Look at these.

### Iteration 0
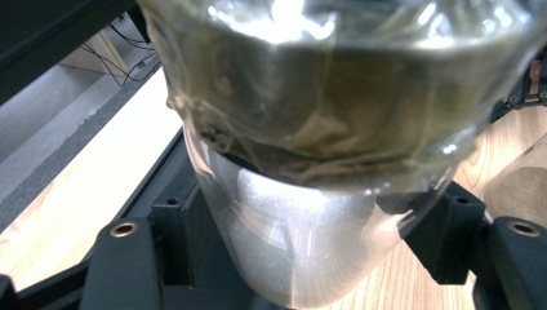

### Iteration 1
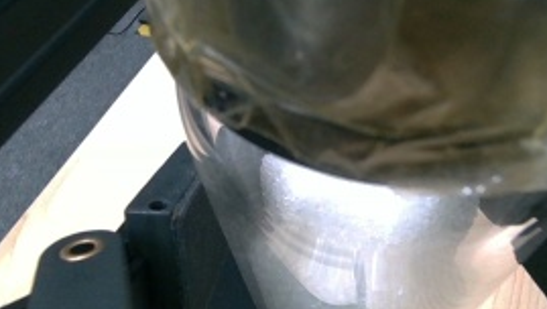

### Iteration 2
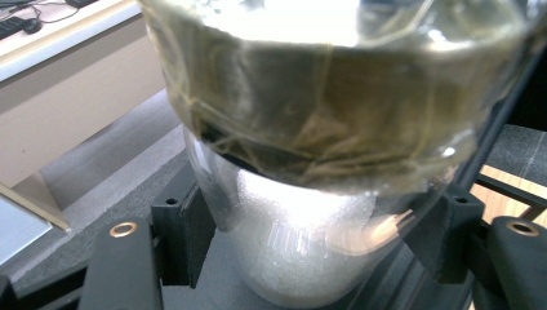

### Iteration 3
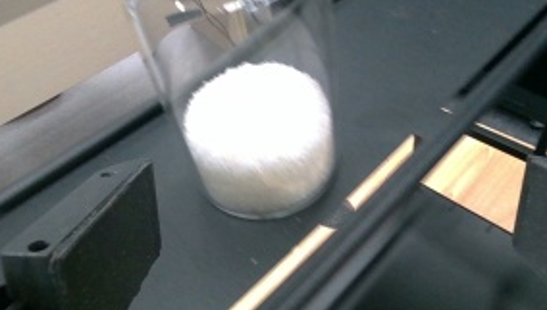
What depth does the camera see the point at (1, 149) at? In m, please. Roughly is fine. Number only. 1.7
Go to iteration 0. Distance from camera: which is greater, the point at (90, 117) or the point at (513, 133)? point at (90, 117)
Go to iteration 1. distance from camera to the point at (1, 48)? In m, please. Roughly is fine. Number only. 0.2
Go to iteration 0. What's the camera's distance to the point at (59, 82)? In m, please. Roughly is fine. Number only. 1.5
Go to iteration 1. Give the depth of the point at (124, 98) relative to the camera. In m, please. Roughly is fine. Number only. 0.5
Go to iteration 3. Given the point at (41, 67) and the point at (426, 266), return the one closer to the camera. point at (426, 266)
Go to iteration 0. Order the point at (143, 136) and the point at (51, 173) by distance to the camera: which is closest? point at (143, 136)
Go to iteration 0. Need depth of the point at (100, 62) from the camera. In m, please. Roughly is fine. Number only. 1.6
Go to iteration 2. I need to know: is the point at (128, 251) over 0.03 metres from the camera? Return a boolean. True
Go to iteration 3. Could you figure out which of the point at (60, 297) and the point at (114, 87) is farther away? point at (114, 87)
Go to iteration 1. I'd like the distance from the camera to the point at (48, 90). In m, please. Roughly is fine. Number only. 0.2
